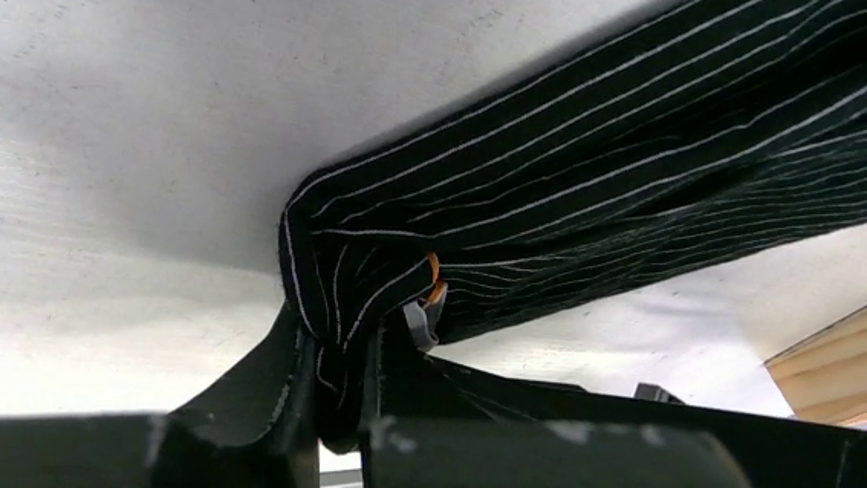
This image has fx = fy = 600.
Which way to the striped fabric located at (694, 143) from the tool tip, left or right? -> Right.
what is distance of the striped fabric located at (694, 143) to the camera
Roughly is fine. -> Around 12 cm.
